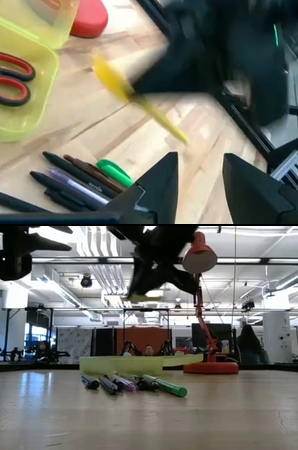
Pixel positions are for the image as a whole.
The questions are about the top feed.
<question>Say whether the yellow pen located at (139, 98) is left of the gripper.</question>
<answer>Yes</answer>
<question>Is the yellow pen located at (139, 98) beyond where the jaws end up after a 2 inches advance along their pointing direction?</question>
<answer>Yes</answer>
